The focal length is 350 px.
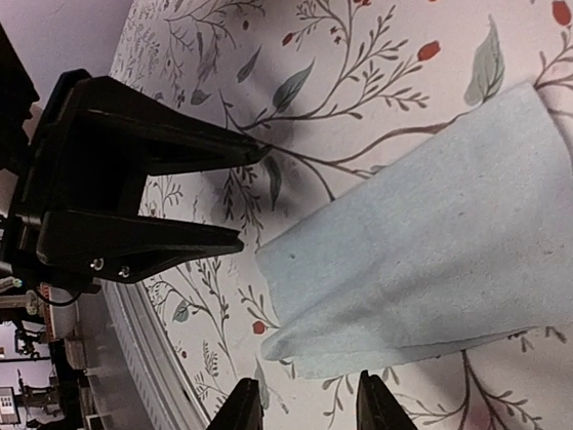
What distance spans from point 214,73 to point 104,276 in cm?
14.9

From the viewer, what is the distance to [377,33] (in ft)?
0.404

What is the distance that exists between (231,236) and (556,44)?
0.127 m

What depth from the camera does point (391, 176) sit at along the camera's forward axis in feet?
0.387

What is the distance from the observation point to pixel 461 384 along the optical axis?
94 millimetres

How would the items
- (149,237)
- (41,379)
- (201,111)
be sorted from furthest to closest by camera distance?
(41,379), (201,111), (149,237)

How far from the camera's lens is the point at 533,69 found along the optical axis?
79 mm

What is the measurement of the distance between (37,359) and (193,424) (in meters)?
3.899

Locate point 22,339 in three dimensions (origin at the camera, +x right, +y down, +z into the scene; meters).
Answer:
(-2.749, 1.274, 2.758)

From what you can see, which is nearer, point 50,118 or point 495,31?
point 495,31

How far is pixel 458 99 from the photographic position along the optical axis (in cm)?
9.9

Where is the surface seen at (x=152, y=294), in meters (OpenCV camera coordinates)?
(-0.120, 0.070, 0.292)

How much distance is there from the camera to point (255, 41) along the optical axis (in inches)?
7.33

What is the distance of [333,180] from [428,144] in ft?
0.143

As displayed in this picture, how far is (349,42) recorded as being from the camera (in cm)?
13.4

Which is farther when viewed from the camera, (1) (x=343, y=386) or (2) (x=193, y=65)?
(2) (x=193, y=65)

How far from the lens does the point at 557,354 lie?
2.84 inches

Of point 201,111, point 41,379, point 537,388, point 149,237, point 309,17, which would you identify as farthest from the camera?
point 41,379

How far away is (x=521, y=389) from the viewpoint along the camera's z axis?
0.258 feet

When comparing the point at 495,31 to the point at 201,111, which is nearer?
the point at 495,31

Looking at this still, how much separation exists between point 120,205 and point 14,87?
3.39 inches

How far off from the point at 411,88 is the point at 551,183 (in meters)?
0.058

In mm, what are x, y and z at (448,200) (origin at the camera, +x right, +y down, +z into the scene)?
(50, -4, 101)
